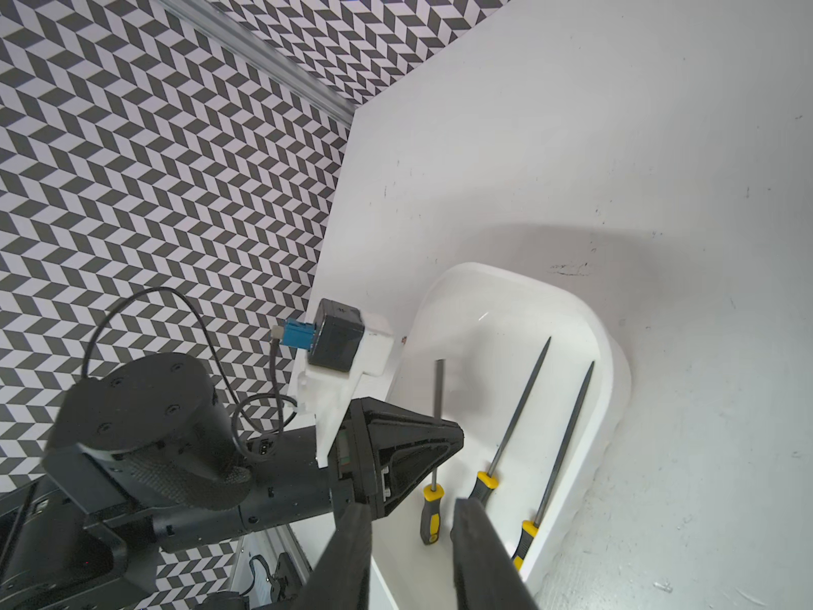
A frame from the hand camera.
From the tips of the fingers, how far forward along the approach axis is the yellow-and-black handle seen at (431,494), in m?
0.138 m from the fingertips.
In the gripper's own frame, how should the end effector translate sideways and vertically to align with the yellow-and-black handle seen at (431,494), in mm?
The sideways and vertical offset from the gripper's axis to the yellow-and-black handle seen at (431,494) is 43 mm right and 175 mm down.
